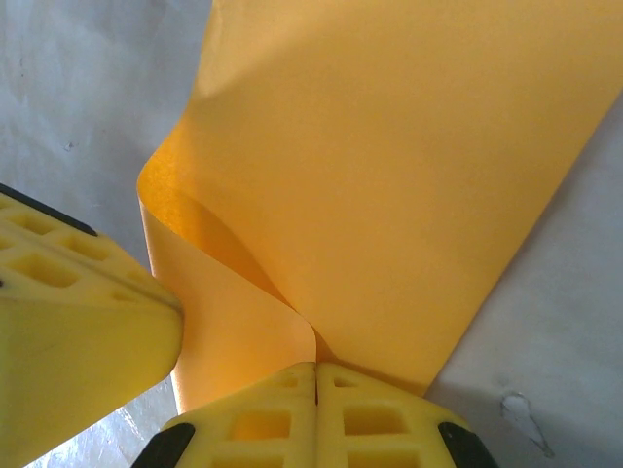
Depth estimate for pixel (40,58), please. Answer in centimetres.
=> 17 cm
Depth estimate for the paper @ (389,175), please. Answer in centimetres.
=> 8 cm
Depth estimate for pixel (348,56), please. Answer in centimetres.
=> 9 cm
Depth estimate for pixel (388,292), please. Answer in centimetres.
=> 8 cm
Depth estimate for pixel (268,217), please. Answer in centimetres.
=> 10 cm
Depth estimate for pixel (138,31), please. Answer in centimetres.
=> 13 cm
